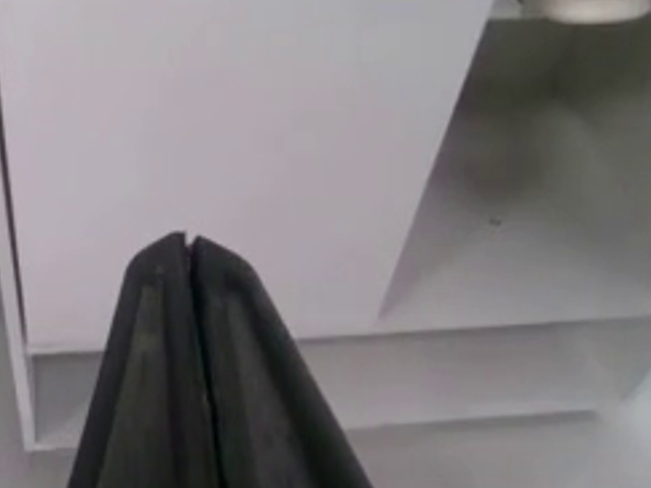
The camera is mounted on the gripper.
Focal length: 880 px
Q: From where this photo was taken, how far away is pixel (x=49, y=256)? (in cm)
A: About 48.5cm
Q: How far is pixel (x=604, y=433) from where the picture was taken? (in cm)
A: About 75.0cm
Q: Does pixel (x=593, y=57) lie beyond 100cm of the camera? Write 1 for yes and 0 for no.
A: 0
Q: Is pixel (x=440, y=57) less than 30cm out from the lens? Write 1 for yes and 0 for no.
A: 0
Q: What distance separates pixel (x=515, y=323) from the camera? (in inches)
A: About 24.7in
